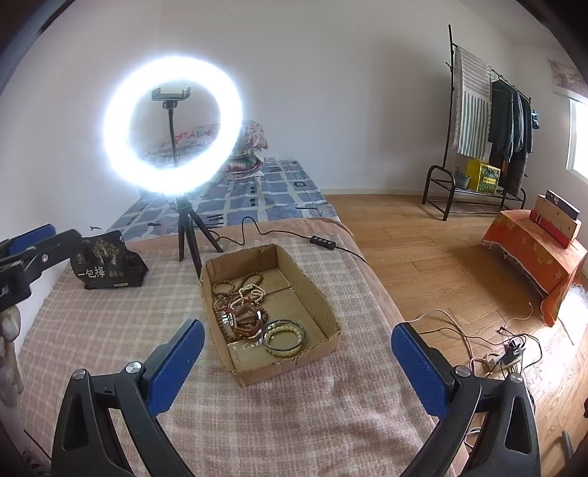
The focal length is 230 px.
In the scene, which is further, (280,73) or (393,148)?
(393,148)

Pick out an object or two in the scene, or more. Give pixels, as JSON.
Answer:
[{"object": "bracelets", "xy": [254, 312]}]

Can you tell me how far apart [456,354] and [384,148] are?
1642mm

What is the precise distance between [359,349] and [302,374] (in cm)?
10.2

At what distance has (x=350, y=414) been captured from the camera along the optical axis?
0.793 feet

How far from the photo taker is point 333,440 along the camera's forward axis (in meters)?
0.213

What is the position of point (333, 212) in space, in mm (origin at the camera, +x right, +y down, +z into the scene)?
(133, -149, 785)

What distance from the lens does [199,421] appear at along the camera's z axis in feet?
0.755

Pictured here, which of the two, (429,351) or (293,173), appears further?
(293,173)

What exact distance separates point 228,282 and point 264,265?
8.9 cm

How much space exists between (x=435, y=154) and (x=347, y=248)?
1.868 m

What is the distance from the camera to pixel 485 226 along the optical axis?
57.12 inches

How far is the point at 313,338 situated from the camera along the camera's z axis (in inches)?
13.62

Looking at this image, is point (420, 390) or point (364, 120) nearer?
point (420, 390)

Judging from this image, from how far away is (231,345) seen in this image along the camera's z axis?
336 mm

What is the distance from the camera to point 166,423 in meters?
0.216

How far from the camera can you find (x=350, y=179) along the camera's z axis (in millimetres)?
1787

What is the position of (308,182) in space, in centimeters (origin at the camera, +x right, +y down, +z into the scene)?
(6.8, -37.5, 112.0)
